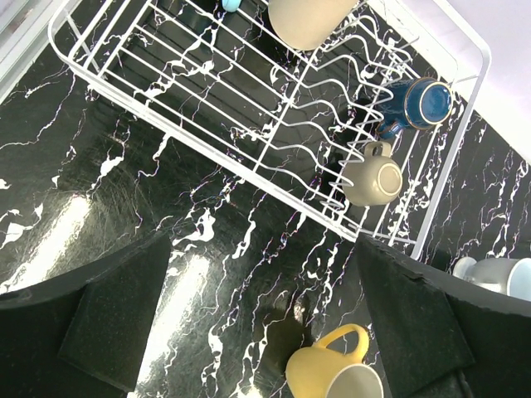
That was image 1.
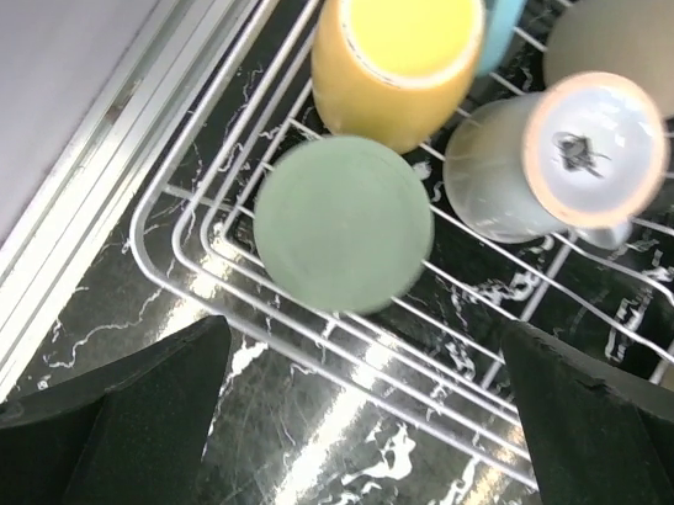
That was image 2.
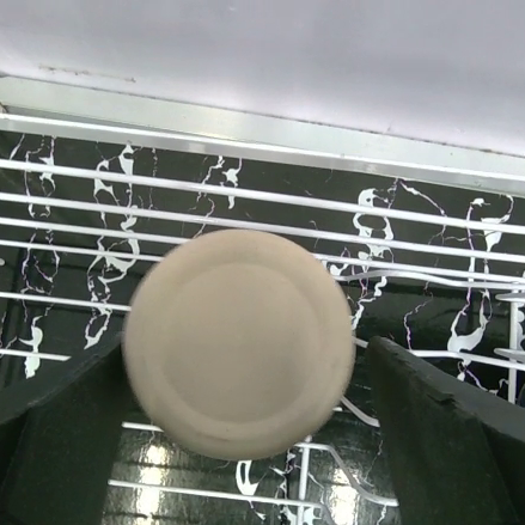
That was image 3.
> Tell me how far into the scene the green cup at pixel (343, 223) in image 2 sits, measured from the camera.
15.9 centimetres.
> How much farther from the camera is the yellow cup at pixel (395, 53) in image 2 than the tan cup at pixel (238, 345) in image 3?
6.5 centimetres.
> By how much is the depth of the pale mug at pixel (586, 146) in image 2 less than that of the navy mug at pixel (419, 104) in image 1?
17.4 centimetres.
